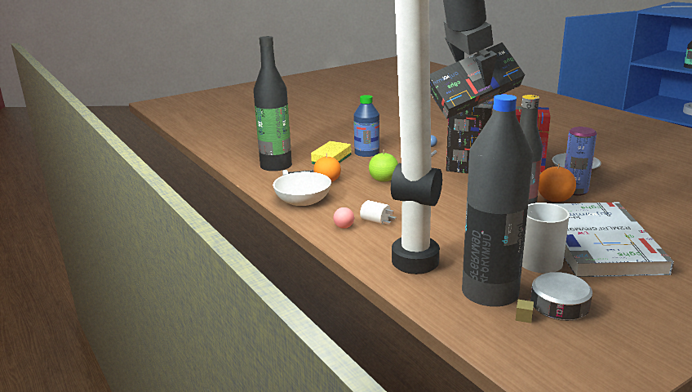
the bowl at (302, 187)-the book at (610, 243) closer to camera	The book
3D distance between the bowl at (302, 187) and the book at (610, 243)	62 cm
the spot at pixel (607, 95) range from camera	236 cm
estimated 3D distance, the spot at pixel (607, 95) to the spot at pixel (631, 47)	19 cm
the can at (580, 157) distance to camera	127 cm
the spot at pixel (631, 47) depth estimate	231 cm
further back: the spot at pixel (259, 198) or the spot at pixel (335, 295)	The spot at pixel (335, 295)
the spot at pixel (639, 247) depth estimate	105 cm
